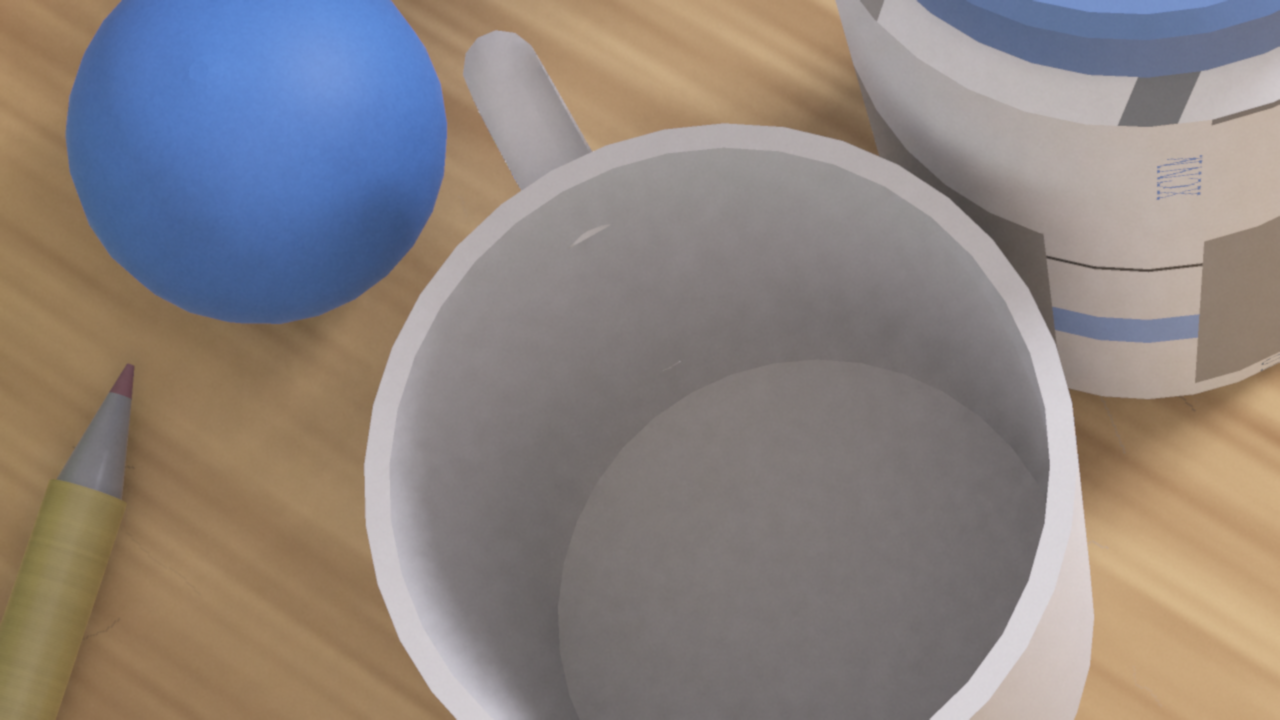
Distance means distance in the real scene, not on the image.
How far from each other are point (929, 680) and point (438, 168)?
105 millimetres

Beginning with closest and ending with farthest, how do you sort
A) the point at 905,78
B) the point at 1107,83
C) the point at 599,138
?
the point at 1107,83 → the point at 905,78 → the point at 599,138

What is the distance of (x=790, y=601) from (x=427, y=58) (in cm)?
9.7

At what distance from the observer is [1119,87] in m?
0.303

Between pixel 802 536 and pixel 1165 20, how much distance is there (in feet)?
0.509

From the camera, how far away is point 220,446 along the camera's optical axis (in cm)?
45.1

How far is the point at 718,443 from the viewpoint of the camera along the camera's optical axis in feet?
1.420

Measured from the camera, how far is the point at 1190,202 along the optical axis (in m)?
0.331

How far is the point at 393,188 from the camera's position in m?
0.416

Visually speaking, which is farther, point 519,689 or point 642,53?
point 642,53

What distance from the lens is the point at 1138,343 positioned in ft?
1.284

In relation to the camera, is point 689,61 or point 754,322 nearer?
point 754,322

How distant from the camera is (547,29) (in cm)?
45.9

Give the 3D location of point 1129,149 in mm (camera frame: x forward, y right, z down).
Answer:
(312, 53, -23)

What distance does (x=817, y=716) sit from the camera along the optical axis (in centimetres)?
42.0

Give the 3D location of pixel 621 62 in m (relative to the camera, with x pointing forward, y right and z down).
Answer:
(0.455, -0.003, -0.047)

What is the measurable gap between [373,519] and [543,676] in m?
0.082
